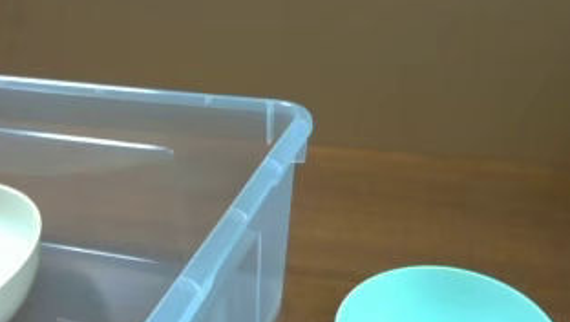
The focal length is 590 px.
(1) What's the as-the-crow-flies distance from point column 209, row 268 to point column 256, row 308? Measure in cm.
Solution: 13.2 centimeters
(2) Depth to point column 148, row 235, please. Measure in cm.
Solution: 43.7 centimeters
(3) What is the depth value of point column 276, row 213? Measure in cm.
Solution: 33.9 centimeters
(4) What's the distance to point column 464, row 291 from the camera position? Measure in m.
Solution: 0.354 meters
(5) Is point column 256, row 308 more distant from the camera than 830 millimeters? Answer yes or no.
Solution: no
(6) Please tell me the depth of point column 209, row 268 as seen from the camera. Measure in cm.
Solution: 22.2 centimeters
